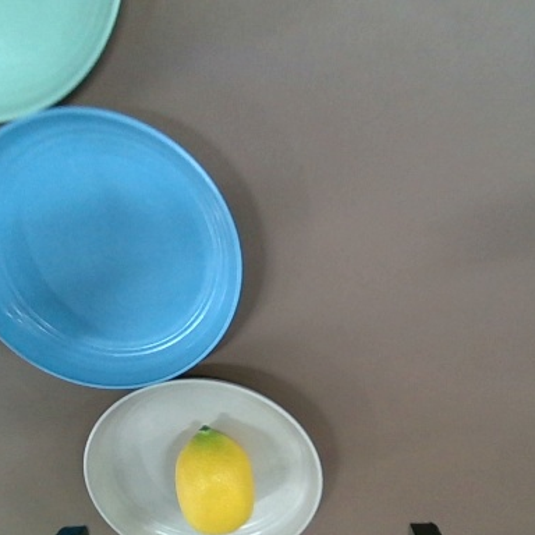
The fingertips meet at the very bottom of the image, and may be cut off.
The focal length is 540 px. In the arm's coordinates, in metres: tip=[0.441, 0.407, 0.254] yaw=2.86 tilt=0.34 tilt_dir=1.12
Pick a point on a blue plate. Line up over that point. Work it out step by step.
Blue plate: at (96, 250)
Where the gripper would land: (287, 269)
Gap right in the picture: about -0.134 m
Gap up in the picture: about 0.017 m
Picture right, in the arm's axes = (cos(yaw), sin(yaw)) = (cos(2.86), sin(2.86)) = (-0.961, 0.278)
Picture up, in the arm's axes = (-sin(yaw), cos(yaw)) = (-0.278, -0.961)
Move = gap right * picture right + gap up * picture up = -0.134 * (-0.961, 0.278) + 0.017 * (-0.278, -0.961) = (0.124, -0.054) m
New position = tip + move = (0.441, 0.407) + (0.124, -0.054) = (0.565, 0.353) m
Distance to move = sqrt(0.124^2 + (-0.054)^2) = 0.135 m
Already lined up (within 0.02 m)? 0.135 >= 0.02, so no
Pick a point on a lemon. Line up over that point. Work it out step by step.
Lemon: at (215, 474)
Where the gripper would land: (287, 269)
Gap right in the picture: about -0.053 m
Gap up in the picture: about -0.141 m
Picture right, in the arm's axes = (cos(yaw), sin(yaw)) = (cos(2.86), sin(2.86)) = (-0.961, 0.278)
Picture up, in the arm's axes = (-sin(yaw), cos(yaw)) = (-0.278, -0.961)
Move = gap right * picture right + gap up * picture up = -0.053 * (-0.961, 0.278) + (-0.141) * (-0.278, -0.961) = (0.090, 0.121) m
New position = tip + move = (0.441, 0.407) + (0.090, 0.121) = (0.531, 0.528) m
Distance to move = sqrt(0.090^2 + 0.121^2) = 0.151 m
Already lined up (within 0.02 m)? 0.151 >= 0.02, so no
